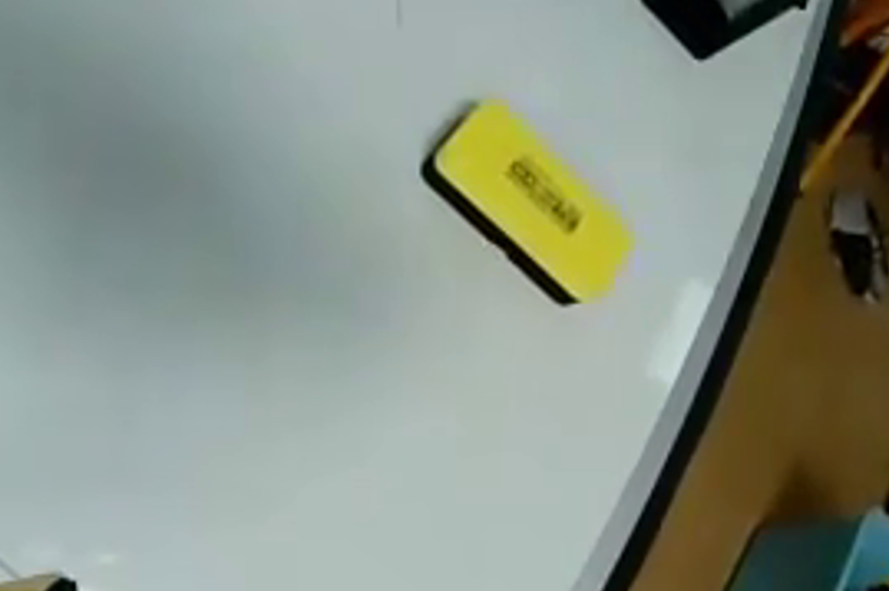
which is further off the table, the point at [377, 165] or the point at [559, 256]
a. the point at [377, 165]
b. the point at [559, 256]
b
